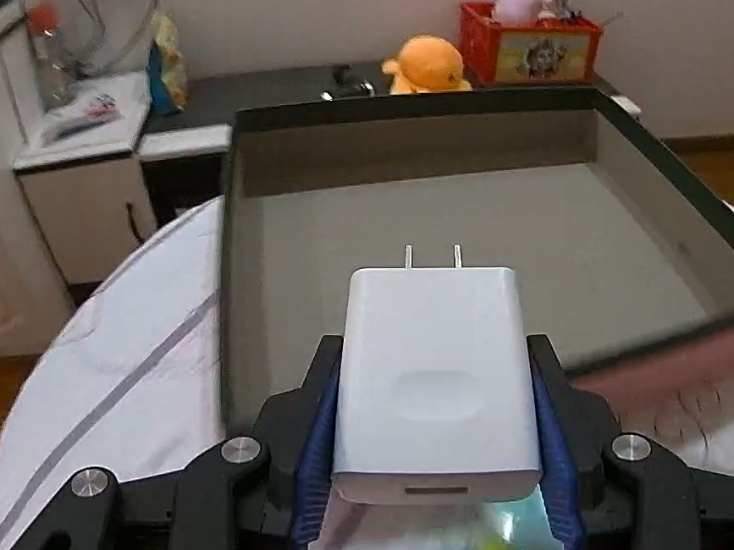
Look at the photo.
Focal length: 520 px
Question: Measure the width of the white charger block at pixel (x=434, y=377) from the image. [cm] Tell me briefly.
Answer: Best guess: 3.8 cm.

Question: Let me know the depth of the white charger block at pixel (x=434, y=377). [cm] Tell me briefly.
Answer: I'd estimate 10.1 cm.

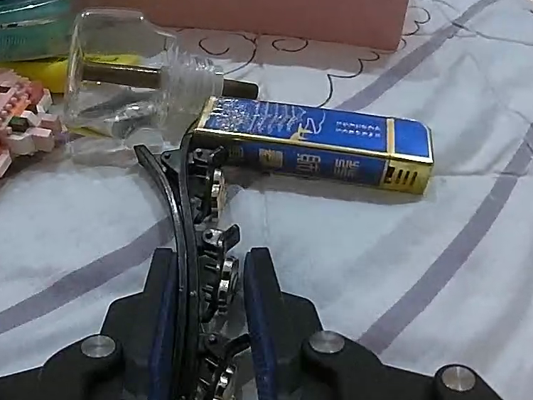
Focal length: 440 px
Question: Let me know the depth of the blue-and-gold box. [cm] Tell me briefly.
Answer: I'd estimate 12.8 cm.

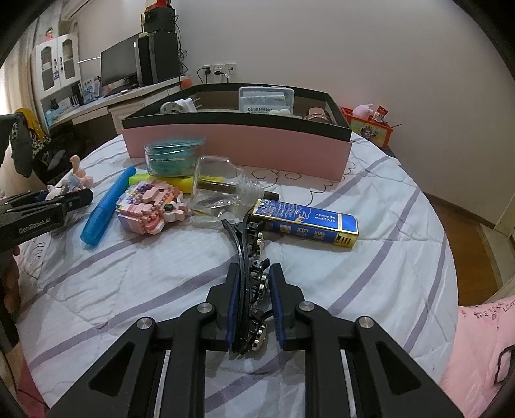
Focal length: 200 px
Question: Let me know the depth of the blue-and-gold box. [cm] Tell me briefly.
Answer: I'd estimate 13.2 cm.

